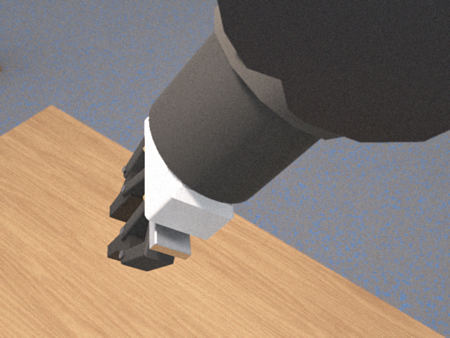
What's the depth to the spot at pixel column 195, row 41, in cm?
=> 255.0
From the camera's viewpoint, is the spot at pixel column 185, row 167 closer in than the spot at pixel column 375, row 265? (Y/N)
=> Y
Estimate, in the real 3D scene, the distance from the spot at pixel column 75, row 224 to the spot at pixel column 76, row 23. Use cm.
=> 216.4
Does the spot at pixel column 75, row 224 appear deeper in the image than the spot at pixel column 253, row 185? (Y/N)
=> Y
What's the distance from my viewpoint to the spot at pixel column 76, row 23, in cm?
=> 268.2
How far away does the spot at pixel column 344, row 91 sit from the point where this was shot, in cm?
=> 19.4
